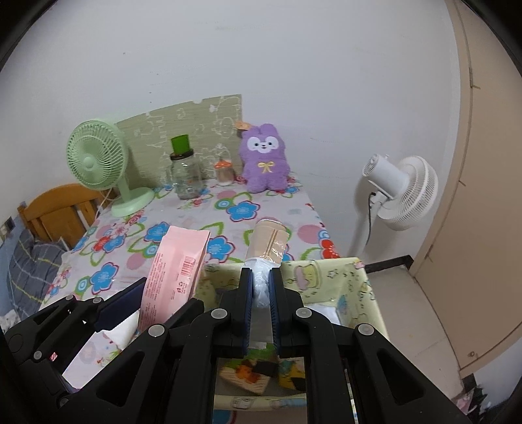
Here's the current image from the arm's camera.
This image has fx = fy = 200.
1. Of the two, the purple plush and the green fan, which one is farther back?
the purple plush
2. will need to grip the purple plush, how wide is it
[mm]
121 millimeters
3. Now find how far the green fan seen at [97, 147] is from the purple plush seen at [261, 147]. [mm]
459 millimeters
